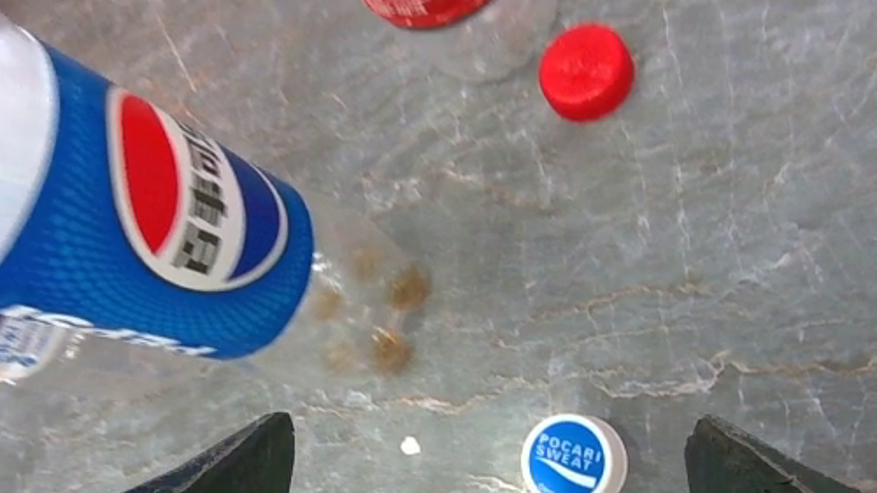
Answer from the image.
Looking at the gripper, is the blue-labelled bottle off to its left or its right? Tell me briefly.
Left!
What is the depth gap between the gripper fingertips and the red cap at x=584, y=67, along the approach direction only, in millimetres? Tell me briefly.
140mm more.
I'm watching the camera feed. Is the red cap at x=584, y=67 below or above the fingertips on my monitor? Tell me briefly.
In the picture, the red cap at x=584, y=67 is above the fingertips.
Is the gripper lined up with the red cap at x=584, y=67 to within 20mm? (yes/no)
No
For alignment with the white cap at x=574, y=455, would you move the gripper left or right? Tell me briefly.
The white cap at x=574, y=455? right.
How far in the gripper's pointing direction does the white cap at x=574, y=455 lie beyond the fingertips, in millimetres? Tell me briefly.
Around 25mm forward.
